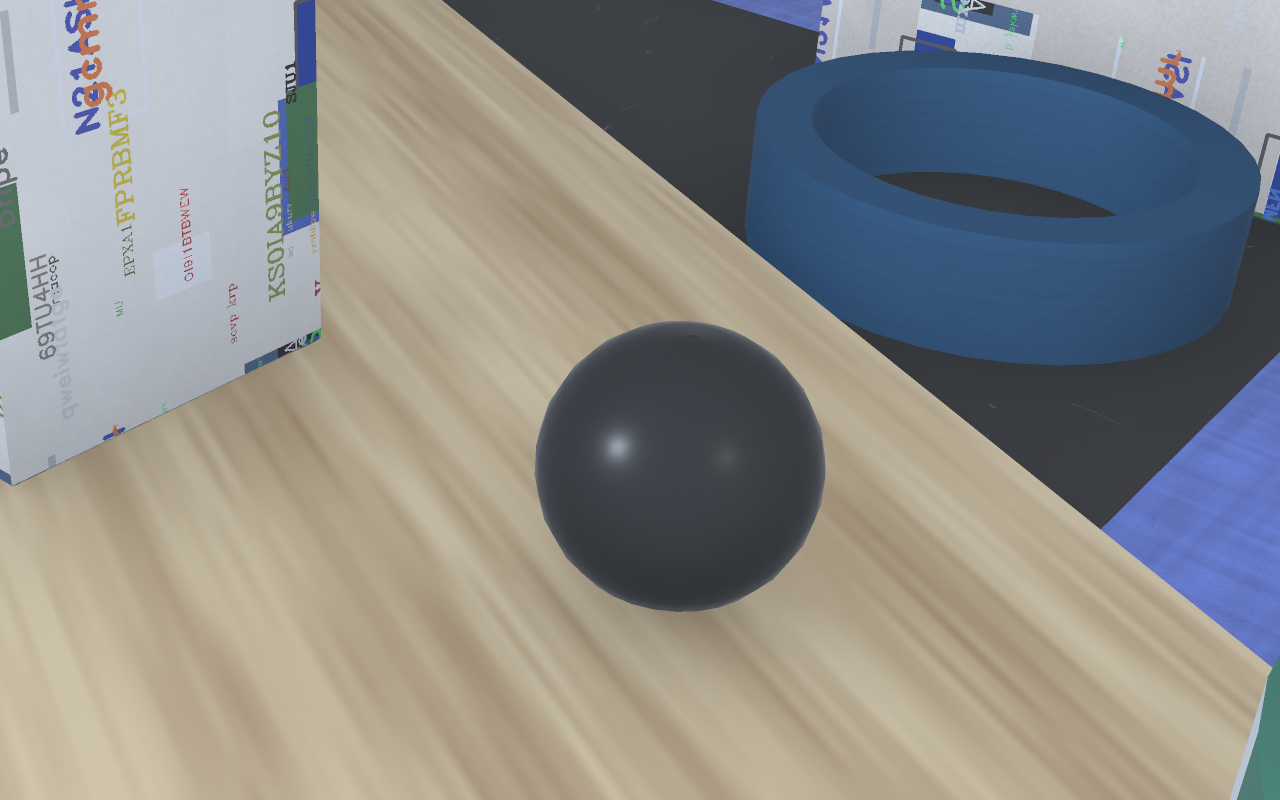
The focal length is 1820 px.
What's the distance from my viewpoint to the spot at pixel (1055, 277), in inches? 12.5 inches
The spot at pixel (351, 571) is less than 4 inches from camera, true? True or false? False
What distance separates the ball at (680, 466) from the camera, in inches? 8.4 inches
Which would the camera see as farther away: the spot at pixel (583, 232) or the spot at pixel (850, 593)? The spot at pixel (583, 232)
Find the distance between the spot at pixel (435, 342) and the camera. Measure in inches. 11.6 inches
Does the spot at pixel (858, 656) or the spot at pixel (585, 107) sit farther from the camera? The spot at pixel (585, 107)
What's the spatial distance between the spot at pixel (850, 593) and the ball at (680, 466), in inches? 1.6 inches
